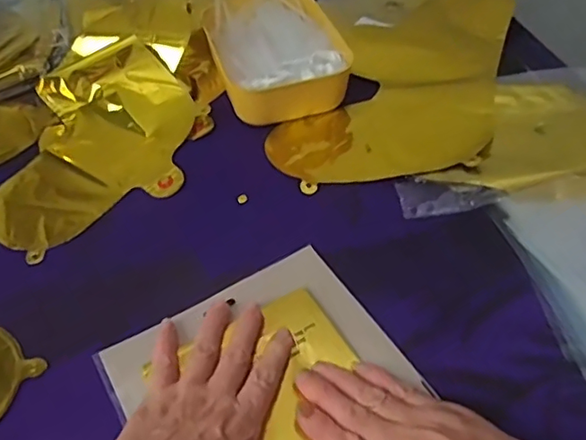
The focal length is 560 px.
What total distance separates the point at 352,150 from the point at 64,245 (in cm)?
29.7

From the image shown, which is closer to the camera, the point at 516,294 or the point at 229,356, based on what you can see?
the point at 229,356

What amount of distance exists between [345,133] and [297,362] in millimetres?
269

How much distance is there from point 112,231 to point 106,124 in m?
0.15

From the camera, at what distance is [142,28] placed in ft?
2.18

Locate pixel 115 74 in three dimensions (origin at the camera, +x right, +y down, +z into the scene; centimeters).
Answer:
(-20.1, -16.4, 62.0)

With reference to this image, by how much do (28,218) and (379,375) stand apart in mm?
352

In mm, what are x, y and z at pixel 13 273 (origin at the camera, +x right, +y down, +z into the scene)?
(-243, 47, 484)

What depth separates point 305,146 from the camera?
58.9cm

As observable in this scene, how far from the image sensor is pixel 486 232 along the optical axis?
19.68 inches

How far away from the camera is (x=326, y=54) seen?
0.61 m

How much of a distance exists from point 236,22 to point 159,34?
9.2 cm

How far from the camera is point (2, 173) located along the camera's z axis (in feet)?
1.86

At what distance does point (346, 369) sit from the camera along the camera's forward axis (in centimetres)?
41.8

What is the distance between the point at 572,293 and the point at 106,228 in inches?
15.87

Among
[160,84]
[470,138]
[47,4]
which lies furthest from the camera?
[47,4]

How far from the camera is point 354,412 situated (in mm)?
386

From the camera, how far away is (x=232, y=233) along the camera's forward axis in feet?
1.73

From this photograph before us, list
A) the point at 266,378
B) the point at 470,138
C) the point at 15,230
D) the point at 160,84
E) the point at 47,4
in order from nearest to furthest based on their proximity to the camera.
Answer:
the point at 266,378
the point at 15,230
the point at 470,138
the point at 160,84
the point at 47,4

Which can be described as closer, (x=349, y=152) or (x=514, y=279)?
(x=514, y=279)

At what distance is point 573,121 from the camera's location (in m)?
0.55

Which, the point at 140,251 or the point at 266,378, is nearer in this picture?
the point at 266,378

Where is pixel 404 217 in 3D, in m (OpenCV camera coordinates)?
(0.102, -0.003, 0.515)
